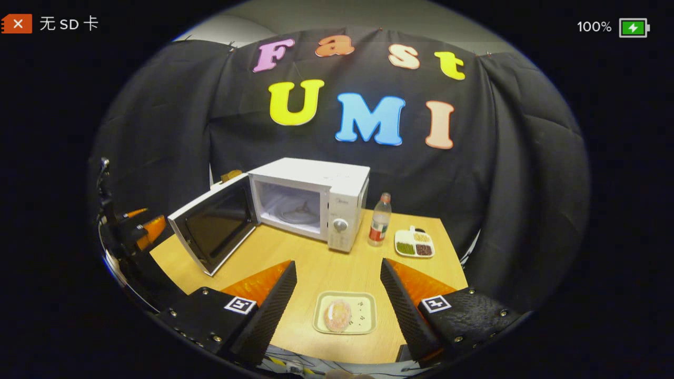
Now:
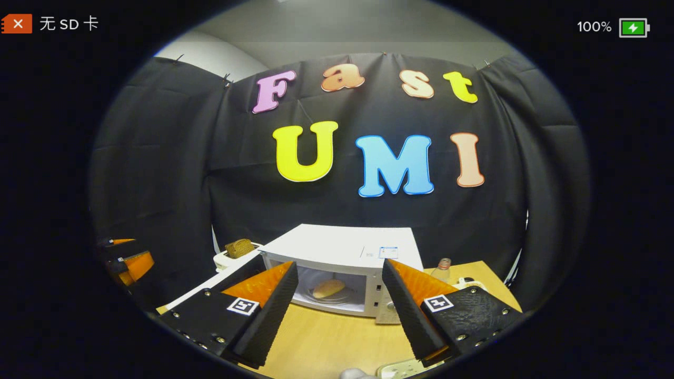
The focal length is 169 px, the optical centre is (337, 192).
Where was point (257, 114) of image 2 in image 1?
[257, 73]
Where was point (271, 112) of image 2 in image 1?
[269, 71]
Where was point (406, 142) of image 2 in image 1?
[382, 101]
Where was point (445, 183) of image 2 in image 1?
[413, 140]
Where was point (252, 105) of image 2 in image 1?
[253, 65]
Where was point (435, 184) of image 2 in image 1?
[404, 139]
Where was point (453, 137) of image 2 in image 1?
[428, 103]
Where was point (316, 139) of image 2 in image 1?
[304, 93]
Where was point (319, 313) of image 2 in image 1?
[286, 235]
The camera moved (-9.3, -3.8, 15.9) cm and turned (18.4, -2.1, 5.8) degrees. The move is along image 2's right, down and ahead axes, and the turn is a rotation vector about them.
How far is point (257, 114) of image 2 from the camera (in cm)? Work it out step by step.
Match in image 1: (257, 73)
Lens distortion: too large to triangulate
Depth by eye ≈ 79.6 cm
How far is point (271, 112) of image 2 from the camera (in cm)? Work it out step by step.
Match in image 1: (269, 71)
Lens distortion: too large to triangulate
Depth by eye ≈ 78.6 cm
